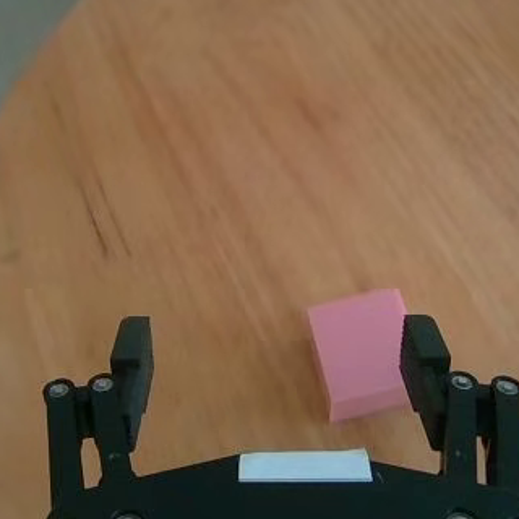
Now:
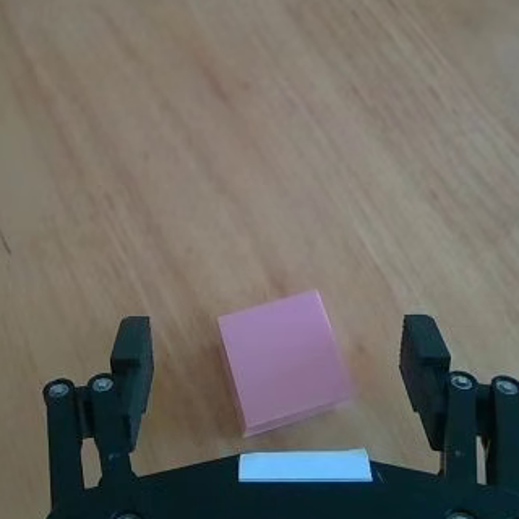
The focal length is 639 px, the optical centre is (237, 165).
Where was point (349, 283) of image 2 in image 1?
[430, 289]
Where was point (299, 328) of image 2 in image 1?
[379, 319]
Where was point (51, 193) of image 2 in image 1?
[165, 207]
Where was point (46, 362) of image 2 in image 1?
[159, 348]
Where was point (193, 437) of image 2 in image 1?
[285, 419]
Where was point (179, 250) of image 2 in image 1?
[274, 257]
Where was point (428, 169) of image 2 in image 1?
[507, 188]
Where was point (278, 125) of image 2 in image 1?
[364, 149]
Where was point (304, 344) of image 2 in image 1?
[383, 333]
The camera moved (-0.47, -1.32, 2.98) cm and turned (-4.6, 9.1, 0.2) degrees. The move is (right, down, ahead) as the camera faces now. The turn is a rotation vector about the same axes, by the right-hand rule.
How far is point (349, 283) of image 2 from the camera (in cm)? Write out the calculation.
Same point in image 1: (430, 289)
Lens distortion: small
With the camera's turn undone = (430, 289) rotated by (4.6, -9.1, -0.2) degrees = (322, 233)
Disparity in y = 233 − 283 = -50 px
Pixels from centre = 233 − 165 = 68 px
Depth = (focal length × move down − pixels from centre × move ahead) ÷ disparity = (639 × (-1.32) − 68 × 2.98) ÷ (-50) = (-843.48 − 202.64) ÷ (-50) = -1046.12 ÷ (-50) = 20.9 cm
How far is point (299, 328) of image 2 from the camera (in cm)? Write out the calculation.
Same point in image 1: (379, 319)
Lens distortion: small
With the camera's turn undone = (379, 319) rotated by (4.6, -9.1, -0.2) degrees = (274, 262)
Disparity in y = 262 − 328 = -66 px
Pixels from centre = 262 − 165 = 97 px
Depth = (focal length × move down − pixels from centre × move ahead) ÷ disparity = (639 × (-1.32) − 97 × 2.98) ÷ (-66) = (-843.48 − 289.06) ÷ (-66) = -1132.54 ÷ (-66) = 17.2 cm
